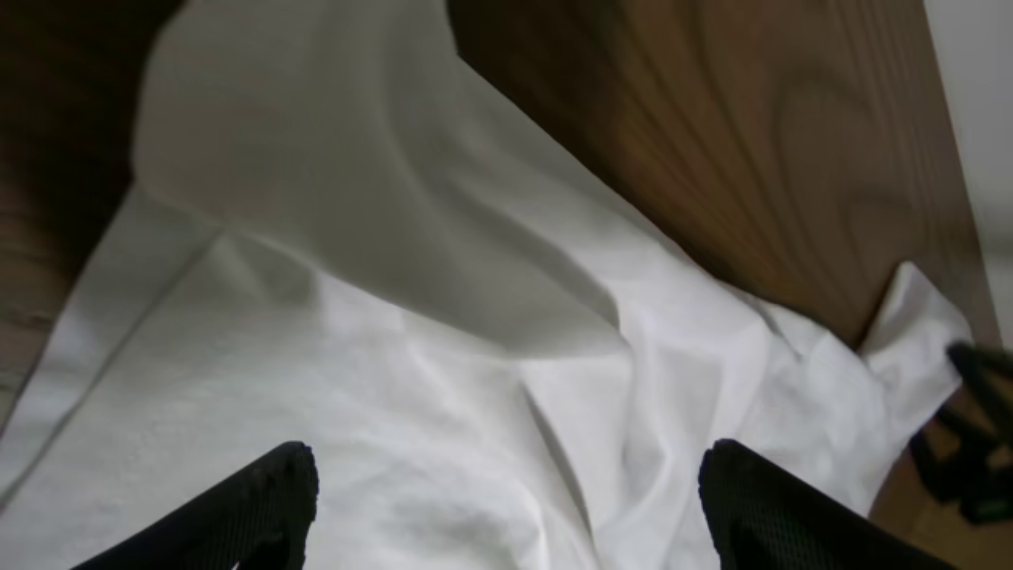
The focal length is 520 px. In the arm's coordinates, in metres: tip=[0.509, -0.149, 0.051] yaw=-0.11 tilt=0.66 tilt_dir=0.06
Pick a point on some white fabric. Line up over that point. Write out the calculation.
White fabric: pixel (409, 303)
Where the gripper would land: (377, 352)
Error right in the image ≈ 0.010 m
Error up in the image ≈ 0.013 m
Image right, in the arm's axes = (cos(yaw), sin(yaw)) = (cos(-0.11), sin(-0.11)) = (0.994, -0.110)
Image up, in the arm's axes = (-sin(yaw), cos(yaw)) = (0.110, 0.994)
Move = error right × image right + error up × image up = 0.010 × (0.994, -0.110) + 0.013 × (0.110, 0.994) = (0.011, 0.012) m
New position = tip + move = (0.509, -0.149) + (0.011, 0.012) = (0.520, -0.137) m
Length of the move = √(0.011² + 0.012²) = 0.016 m
Lined up already (within 0.02 m)? 0.016 < 0.02, so yes
